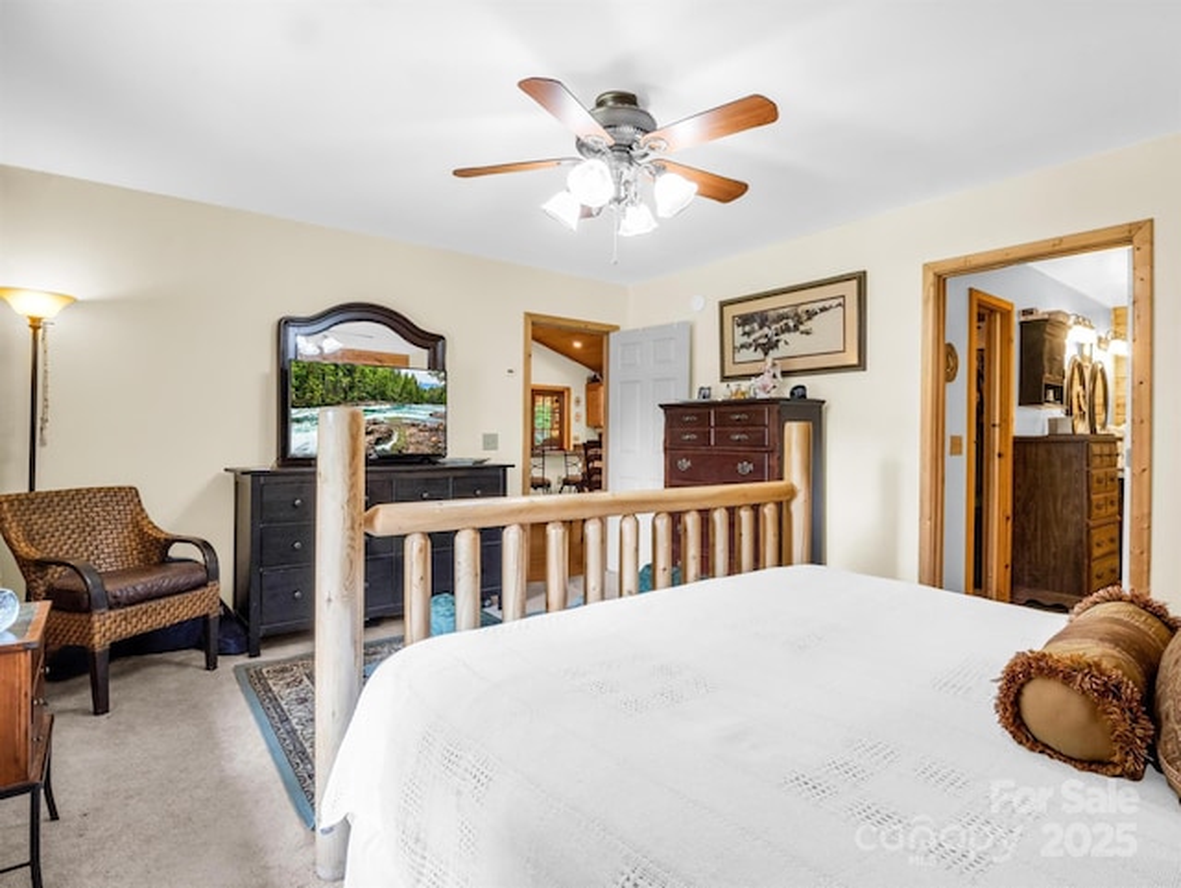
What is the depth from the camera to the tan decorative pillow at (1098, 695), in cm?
91.7
